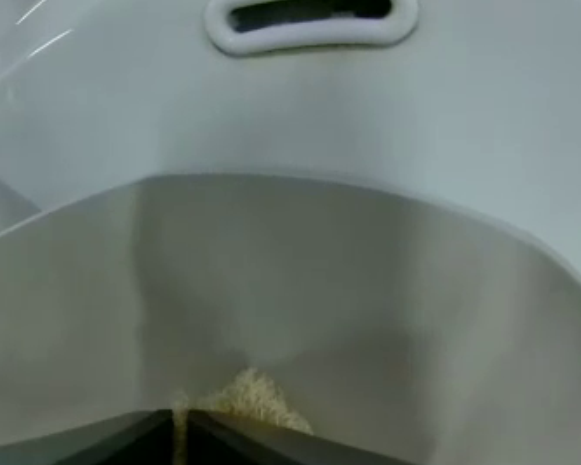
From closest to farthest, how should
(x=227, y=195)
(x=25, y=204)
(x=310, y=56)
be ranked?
(x=310, y=56) → (x=227, y=195) → (x=25, y=204)

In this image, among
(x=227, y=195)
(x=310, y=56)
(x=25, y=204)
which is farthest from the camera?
(x=25, y=204)

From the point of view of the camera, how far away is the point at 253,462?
0.186 ft

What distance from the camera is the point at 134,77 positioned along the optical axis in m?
0.08

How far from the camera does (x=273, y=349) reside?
112mm

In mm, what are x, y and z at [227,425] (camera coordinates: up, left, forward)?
(-68, 18, 77)

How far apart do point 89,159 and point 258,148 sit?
89mm

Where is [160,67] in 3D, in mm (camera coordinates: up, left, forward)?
(56, 37, 74)

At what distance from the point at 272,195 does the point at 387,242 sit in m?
0.04

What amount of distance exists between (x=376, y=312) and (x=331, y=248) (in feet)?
0.08

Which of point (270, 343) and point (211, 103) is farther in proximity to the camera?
point (270, 343)

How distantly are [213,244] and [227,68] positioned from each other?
2.67 inches

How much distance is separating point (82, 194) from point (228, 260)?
0.328 feet

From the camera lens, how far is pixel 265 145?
84mm

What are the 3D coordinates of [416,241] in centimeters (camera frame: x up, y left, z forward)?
(-0.2, -3.4, 7.4)

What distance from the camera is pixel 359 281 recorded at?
0.09 metres

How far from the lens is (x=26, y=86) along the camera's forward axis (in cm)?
8.0

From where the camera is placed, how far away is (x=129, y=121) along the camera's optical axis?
0.287 ft

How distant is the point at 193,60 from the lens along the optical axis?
2.80 inches

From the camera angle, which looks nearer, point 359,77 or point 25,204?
point 359,77

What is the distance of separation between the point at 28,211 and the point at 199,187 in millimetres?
178

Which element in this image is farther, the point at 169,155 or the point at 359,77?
the point at 169,155

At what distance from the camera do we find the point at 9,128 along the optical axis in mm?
98
